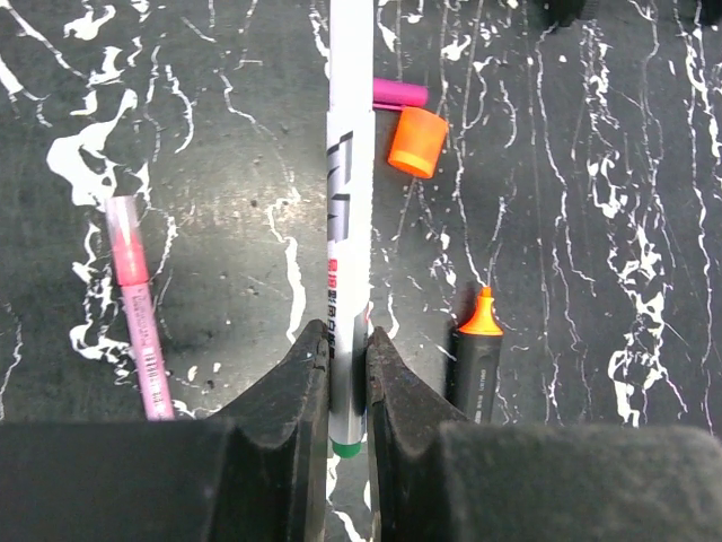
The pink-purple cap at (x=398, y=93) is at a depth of 259 millimeters.
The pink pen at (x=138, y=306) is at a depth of 214 millimeters.
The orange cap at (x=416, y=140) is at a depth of 259 millimeters.
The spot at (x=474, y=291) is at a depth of 293 millimeters.
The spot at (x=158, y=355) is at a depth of 219 millimeters.
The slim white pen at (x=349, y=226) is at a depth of 107 millimeters.
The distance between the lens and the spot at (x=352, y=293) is 114 millimeters.
